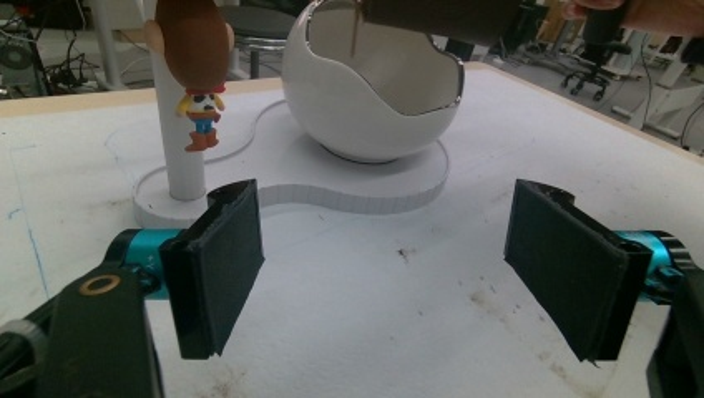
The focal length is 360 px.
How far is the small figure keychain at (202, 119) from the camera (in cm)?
15.5
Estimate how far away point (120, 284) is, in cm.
6.1
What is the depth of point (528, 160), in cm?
39.6
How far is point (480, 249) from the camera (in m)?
0.252
